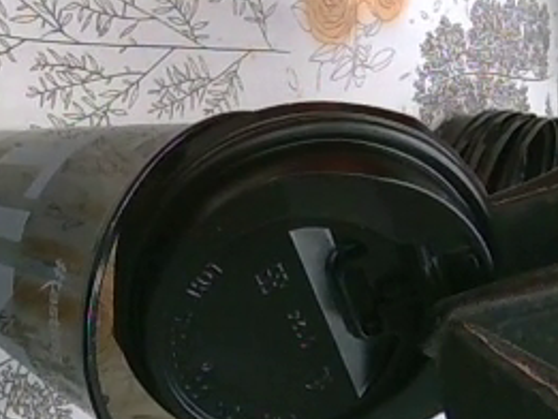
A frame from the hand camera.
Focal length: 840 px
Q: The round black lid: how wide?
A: 7.8 cm
